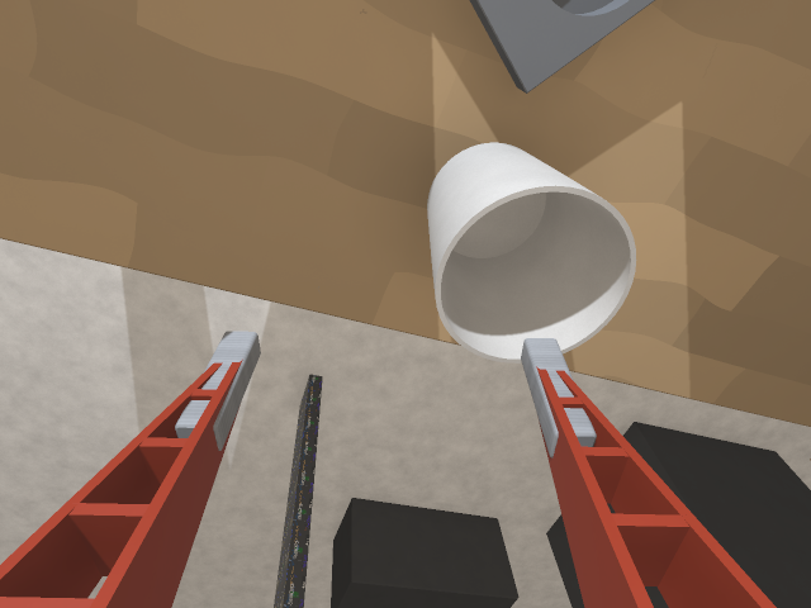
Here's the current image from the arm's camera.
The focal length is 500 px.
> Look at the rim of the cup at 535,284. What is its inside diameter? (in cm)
6.8
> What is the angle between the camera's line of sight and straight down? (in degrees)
33
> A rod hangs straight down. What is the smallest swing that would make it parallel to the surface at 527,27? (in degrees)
90
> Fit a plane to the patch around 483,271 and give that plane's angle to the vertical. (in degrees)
5
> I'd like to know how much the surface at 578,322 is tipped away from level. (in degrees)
86
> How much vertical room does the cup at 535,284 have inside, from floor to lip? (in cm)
7.4
